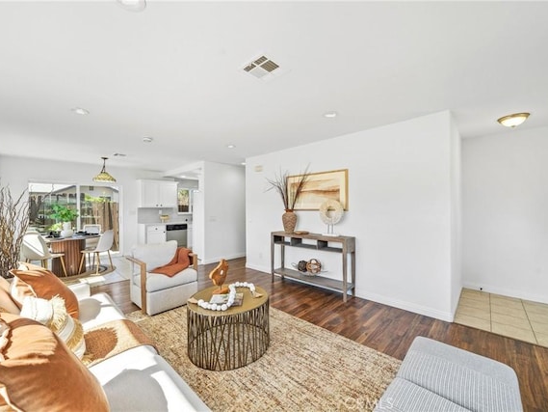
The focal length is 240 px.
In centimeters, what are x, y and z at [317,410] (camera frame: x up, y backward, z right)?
(-136, -162, 29)

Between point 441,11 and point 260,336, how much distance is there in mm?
2769

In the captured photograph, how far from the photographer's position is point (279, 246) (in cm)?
485

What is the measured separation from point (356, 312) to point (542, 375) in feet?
5.34

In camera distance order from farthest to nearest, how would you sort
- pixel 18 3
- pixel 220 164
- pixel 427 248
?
pixel 220 164 > pixel 427 248 > pixel 18 3

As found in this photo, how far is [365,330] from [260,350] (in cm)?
119

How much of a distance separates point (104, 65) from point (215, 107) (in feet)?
3.40

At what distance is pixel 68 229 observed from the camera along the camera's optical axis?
5.13 metres

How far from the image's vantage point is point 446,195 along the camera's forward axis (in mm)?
2794

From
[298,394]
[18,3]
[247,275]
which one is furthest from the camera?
[247,275]

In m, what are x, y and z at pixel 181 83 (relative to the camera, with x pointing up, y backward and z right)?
(1.09, -2.21, -0.82)

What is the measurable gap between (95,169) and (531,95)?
825 cm

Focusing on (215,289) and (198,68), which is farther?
(215,289)

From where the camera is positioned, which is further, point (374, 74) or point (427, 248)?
point (427, 248)

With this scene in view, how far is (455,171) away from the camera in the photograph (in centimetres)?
302

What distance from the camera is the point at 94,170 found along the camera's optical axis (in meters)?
6.47

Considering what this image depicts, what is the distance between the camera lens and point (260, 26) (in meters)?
1.52

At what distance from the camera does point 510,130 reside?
11.3 feet

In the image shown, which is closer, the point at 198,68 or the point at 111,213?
the point at 198,68

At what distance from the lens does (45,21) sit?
59.0 inches

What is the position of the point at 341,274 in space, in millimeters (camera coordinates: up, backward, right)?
(-1087, -3849, 1077)

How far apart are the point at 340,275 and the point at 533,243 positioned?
2.72m

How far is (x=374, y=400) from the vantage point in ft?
5.49
